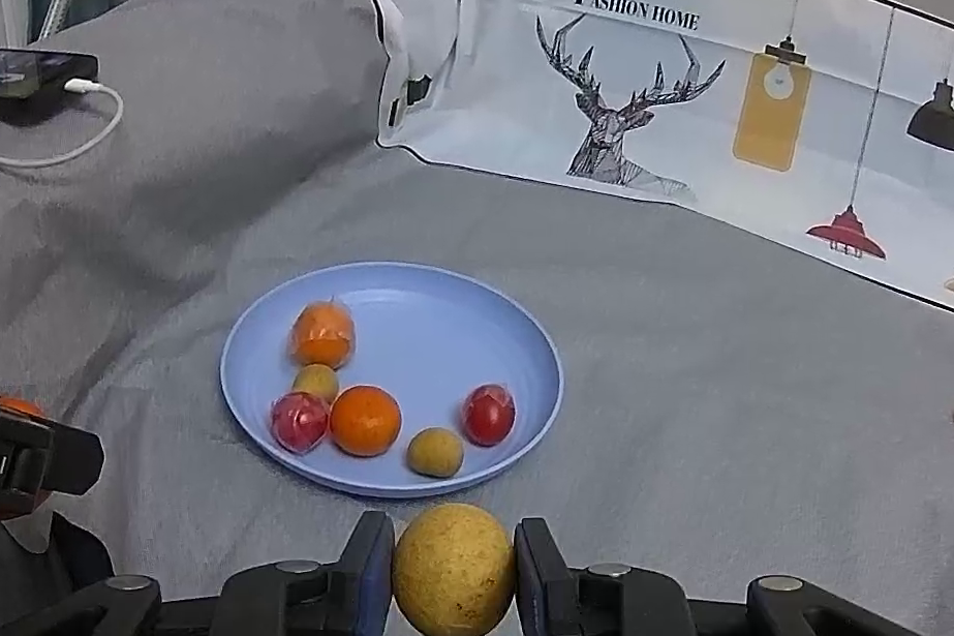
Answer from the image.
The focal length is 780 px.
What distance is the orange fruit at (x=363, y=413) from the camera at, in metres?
The orange fruit at (x=363, y=413) sits about 0.407m away.
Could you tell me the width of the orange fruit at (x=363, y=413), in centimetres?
About 3.8cm across.
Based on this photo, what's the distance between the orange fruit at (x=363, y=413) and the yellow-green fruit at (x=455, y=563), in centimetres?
Around 28.7cm.
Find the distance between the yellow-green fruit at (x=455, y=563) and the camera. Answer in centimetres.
Its depth is about 12.4cm.
